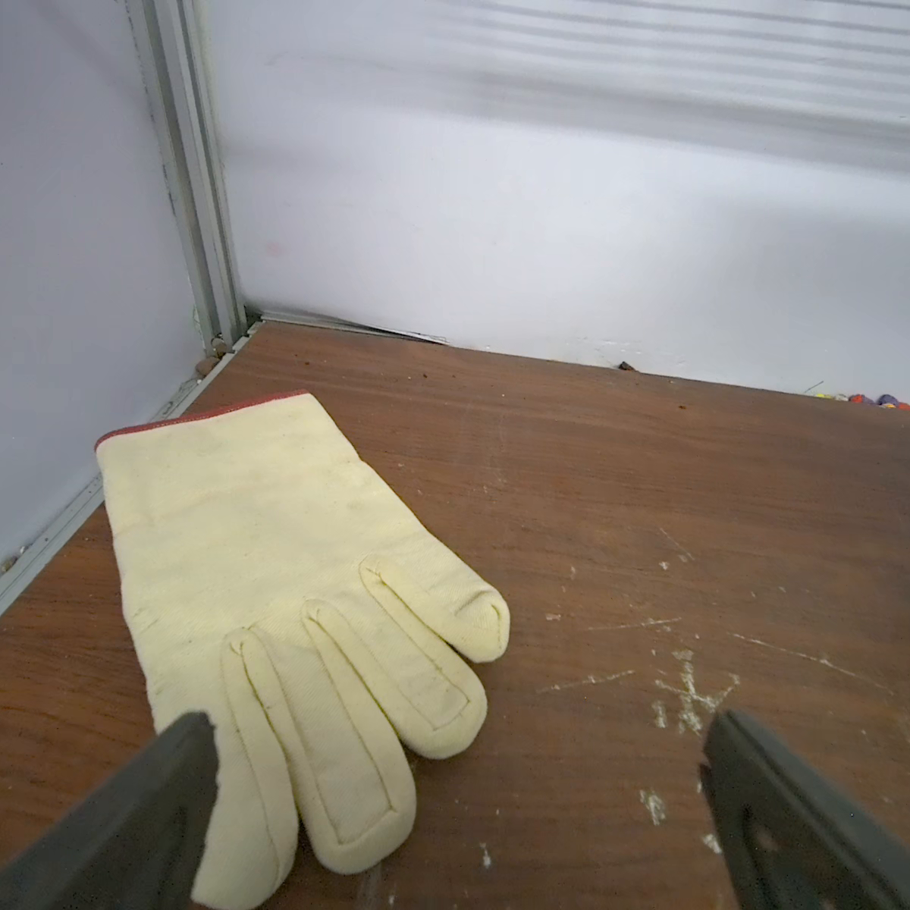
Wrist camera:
Horizontally speaking, is the cream glove at (294, 595) right of the tool tip? Yes or no? -> No.
Compute the distance along the gripper's forward axis from the finger tips to the cream glove at (294, 595). Answer in inches. Use a full sentence. -> Along where the gripper points, the separation between its tips and the cream glove at (294, 595) is 4.4 in.
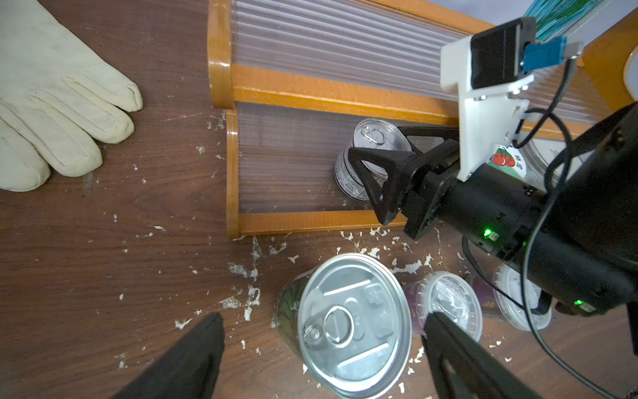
Horizontally speaking, is the tin at (342, 312) right of the tool tip? Yes or no? -> Yes.
Compute the distance along the gripper's forward axis from the finger tips to the cream glove at (63, 92). Answer in inches. Use a full sentence. -> Along where the gripper points, the separation between its tips and the cream glove at (63, 92) is 7.4 in.
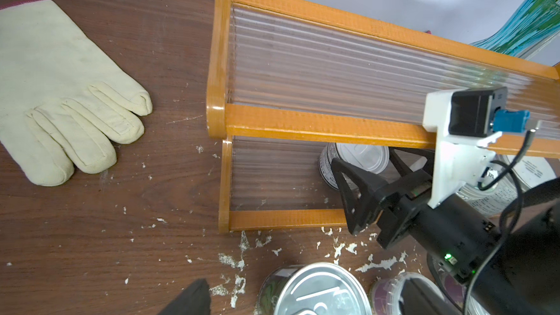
Horizontally speaking, is the cream glove at (66, 96) right of the tool tip? Yes or no? -> No.
Compute the distance along the gripper's forward axis from the finger tips to the cream glove at (66, 96). Answer in inches. Use a full sentence. -> Along where the gripper points, the separation between its tips and the cream glove at (66, 96) is 7.8 in.
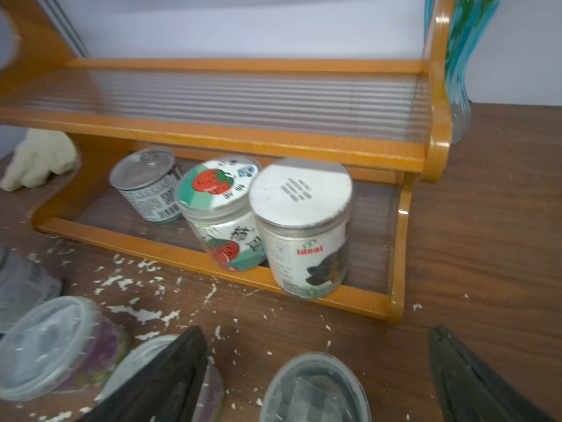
Horizontally speaking, is the white-lidded jar at (302, 190) right of the tool tip? Yes or no? -> No.
Compute the distance along the gripper's forward axis from the finger tips to the white-lidded jar at (302, 190). Answer in inches. Use a full sentence. -> Along where the gripper points, the separation between its tips and the white-lidded jar at (302, 190) is 4.3 in.
